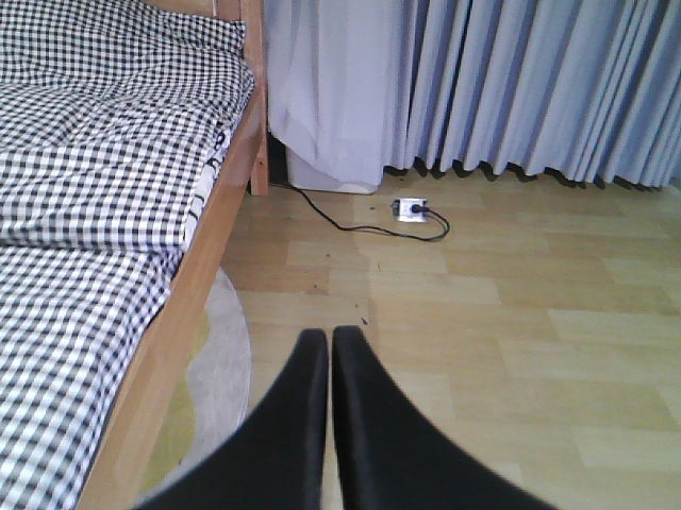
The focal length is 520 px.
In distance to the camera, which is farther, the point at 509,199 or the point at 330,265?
the point at 509,199

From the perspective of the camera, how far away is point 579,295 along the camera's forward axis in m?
1.55

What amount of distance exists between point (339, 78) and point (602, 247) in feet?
3.39

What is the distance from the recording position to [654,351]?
1383mm

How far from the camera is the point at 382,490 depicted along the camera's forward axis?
0.06 m

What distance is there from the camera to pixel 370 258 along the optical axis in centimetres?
165.6

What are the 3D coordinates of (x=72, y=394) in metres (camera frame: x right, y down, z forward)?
(-0.301, 0.191, 0.623)

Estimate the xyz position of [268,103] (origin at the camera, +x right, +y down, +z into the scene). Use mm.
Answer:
(-203, -434, 1772)

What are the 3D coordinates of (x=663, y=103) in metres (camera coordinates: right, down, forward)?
(1.172, -0.454, 1.867)

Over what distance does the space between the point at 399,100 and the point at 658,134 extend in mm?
951

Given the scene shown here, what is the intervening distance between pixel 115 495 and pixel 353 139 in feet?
4.50

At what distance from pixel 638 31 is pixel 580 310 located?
0.96 metres

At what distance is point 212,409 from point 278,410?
116.5 cm

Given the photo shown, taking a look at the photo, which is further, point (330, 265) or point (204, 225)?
point (330, 265)

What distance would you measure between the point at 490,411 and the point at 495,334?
0.846 ft

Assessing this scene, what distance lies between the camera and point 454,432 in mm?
1160

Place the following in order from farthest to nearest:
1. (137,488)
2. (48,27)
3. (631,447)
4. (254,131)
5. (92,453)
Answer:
(254,131) → (48,27) → (631,447) → (137,488) → (92,453)

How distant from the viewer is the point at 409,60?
1825mm

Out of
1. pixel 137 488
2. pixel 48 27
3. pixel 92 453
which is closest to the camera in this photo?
pixel 92 453

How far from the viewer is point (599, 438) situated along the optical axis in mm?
1164

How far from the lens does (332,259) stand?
64.83 inches

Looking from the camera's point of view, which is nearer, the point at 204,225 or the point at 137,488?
the point at 137,488

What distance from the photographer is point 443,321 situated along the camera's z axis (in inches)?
56.71
